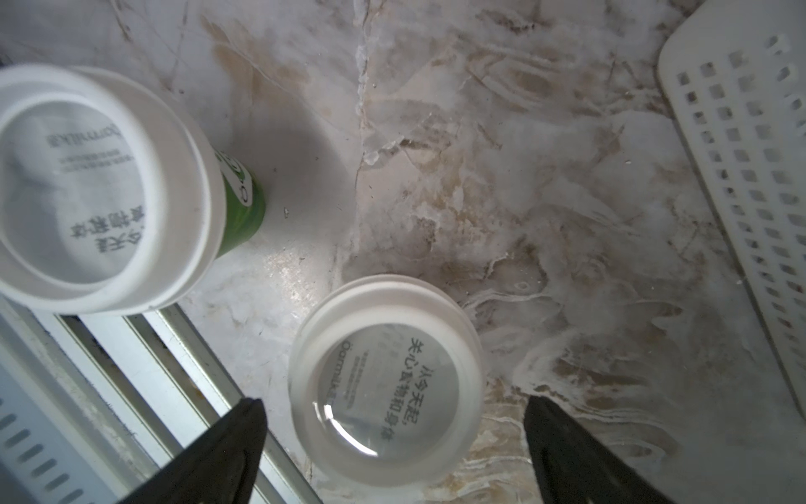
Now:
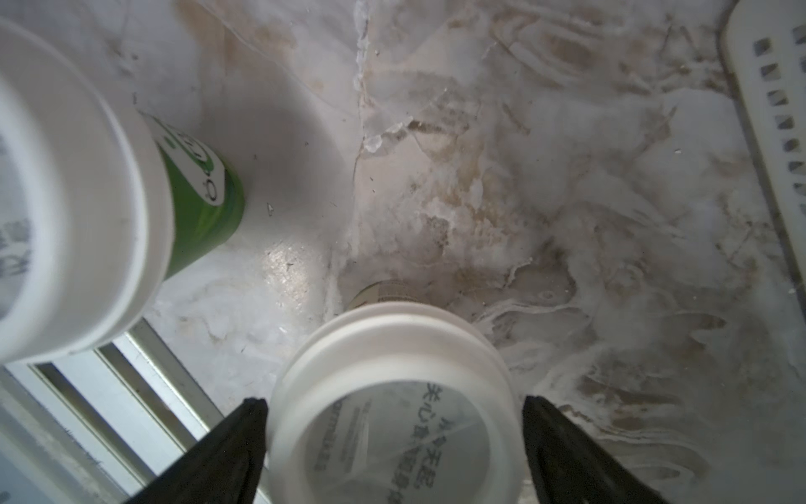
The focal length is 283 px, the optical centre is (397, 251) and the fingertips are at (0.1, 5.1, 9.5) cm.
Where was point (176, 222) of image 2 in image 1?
[227, 213]
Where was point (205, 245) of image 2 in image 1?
[237, 239]
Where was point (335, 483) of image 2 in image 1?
[340, 416]
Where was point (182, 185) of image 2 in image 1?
[228, 187]
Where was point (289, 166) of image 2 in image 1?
[302, 176]
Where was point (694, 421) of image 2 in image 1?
[661, 401]
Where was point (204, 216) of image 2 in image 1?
[239, 214]
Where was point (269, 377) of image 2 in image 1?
[282, 357]
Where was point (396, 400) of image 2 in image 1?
[387, 351]
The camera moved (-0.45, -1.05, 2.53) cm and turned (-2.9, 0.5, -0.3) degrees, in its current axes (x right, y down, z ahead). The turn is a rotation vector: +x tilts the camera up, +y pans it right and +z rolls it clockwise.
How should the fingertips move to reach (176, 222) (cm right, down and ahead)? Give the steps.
Same point in image 1: (227, 213)
Lens distortion: small
With the camera's turn undone = (227, 213) rotated by (2.9, -0.5, 0.3) degrees = (222, 197)
Parallax in x = 222 - 176 = 46 px
Pixels from centre = 222 - 397 = -175 px
Depth = (focal length * move right - pixels from centre * move ahead) / parallax = (283 * (-0.45) - (-175) * 2.53) / 46 = (-127.35 - (-442.75)) / 46 = 315.4 / 46 = 6.9 cm
Right of the camera = (x - centre x) * depth / focal length = (176 - 397) * 6.9 / 283 = -5.4 cm
Down from the camera = (y - centre y) * depth / focal length = (222 - 251) * 6.9 / 283 = -0.7 cm
From the fingertips = (right, down, depth) - fingertips = (-5.4, -0.7, 6.9) - (0.1, 5.1, 9.5) = (-5.5, -5.8, -2.6) cm
Between the fingers? no
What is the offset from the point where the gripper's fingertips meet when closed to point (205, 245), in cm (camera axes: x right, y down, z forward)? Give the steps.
Same point in image 1: (237, 239)
Lens distortion: small
With the camera's turn undone = (237, 239) rotated by (2.9, -0.5, 0.3) degrees = (233, 224)
Parallax in x = 233 - 205 = 28 px
Pixels from centre = 233 - 397 = -164 px
Depth = (focal length * move right - pixels from centre * move ahead) / parallax = (283 * (-0.45) - (-164) * 2.53) / 28 = (-127.35 - (-414.92)) / 28 = 287.57 / 28 = 10.3 cm
Right of the camera = (x - centre x) * depth / focal length = (205 - 397) * 10.3 / 283 = -7.0 cm
Down from the camera = (y - centre y) * depth / focal length = (245 - 251) * 10.3 / 283 = -0.2 cm
From the fingertips = (right, down, depth) - fingertips = (-7.0, -0.2, 10.3) - (0.1, 5.1, 9.5) = (-7.1, -5.3, 0.8) cm
Between the fingers? no
